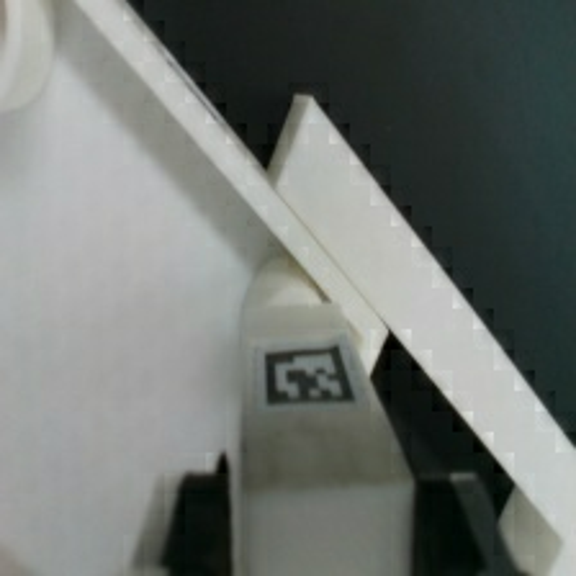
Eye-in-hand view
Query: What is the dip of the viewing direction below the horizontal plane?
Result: About 71°.
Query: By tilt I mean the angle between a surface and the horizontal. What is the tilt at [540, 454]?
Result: About 3°.
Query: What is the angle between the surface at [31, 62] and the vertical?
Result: About 1°.
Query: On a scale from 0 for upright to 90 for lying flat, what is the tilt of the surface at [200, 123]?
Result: About 85°.
